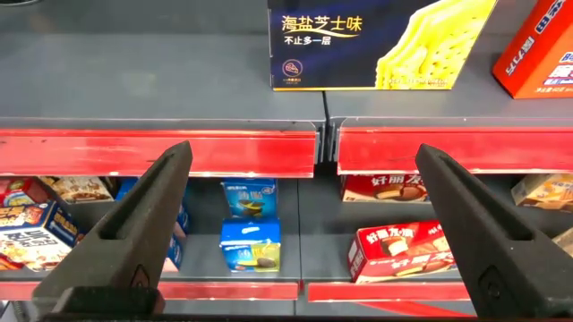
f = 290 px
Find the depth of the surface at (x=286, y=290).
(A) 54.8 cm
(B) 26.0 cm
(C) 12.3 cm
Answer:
(A)
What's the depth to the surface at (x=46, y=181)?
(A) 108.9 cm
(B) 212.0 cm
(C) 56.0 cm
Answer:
(C)
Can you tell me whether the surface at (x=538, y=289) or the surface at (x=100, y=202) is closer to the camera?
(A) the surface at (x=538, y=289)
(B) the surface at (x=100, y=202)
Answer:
(A)
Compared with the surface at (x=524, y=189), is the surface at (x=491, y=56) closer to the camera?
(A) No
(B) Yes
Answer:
(B)
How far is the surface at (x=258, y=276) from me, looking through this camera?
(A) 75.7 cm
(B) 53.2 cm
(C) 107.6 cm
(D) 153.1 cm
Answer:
(B)
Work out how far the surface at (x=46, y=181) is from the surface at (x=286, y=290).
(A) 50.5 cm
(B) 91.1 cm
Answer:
(A)
